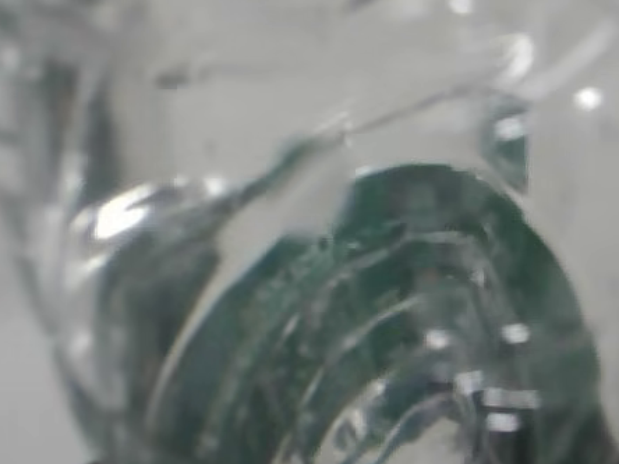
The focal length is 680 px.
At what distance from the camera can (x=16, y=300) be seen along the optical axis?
10.25 inches

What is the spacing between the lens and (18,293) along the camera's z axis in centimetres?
26.1

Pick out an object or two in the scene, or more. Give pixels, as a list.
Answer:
- bottle [356, 261]

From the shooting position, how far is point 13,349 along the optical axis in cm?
26.5

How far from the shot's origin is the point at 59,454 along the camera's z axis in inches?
11.64
